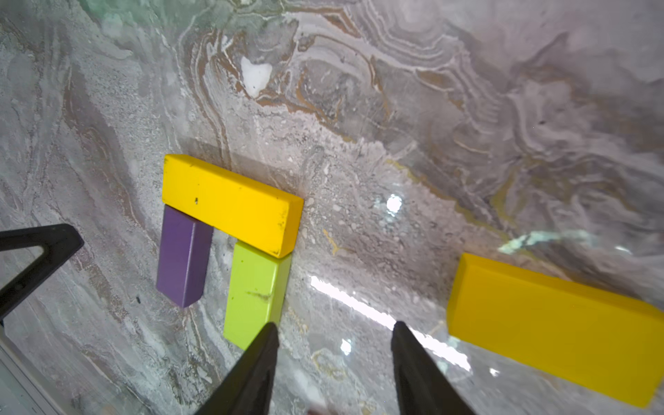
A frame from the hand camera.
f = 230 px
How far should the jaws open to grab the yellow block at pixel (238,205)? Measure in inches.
1.2 in
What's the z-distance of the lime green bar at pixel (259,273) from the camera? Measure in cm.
12.7 cm
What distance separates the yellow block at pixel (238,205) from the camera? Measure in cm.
12.5 cm
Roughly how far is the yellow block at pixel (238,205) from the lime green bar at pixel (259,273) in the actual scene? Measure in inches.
1.4 in
